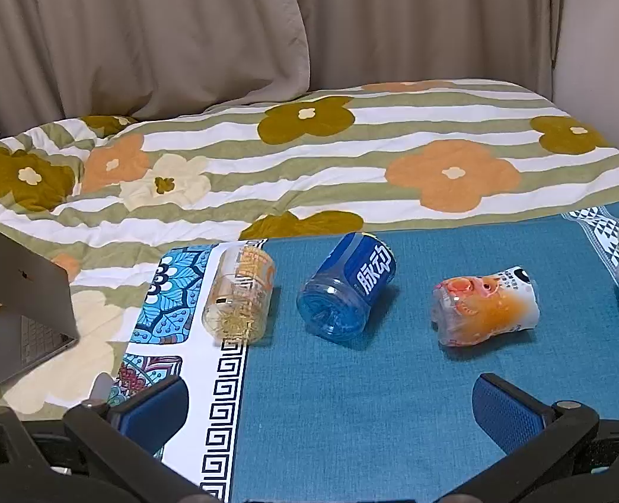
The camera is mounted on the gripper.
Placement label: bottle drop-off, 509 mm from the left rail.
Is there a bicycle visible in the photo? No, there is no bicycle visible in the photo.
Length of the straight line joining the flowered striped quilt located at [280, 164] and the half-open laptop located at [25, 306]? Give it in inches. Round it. 25
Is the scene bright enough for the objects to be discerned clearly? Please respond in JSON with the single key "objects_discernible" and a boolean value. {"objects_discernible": true}
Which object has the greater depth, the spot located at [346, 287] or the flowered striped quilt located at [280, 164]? flowered striped quilt
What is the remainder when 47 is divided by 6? Five
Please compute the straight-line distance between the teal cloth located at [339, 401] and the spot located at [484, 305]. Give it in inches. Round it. 6
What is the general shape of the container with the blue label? Roughly cylindrical
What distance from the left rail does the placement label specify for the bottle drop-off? The label specifies a distance of 509 mm from the left rail.
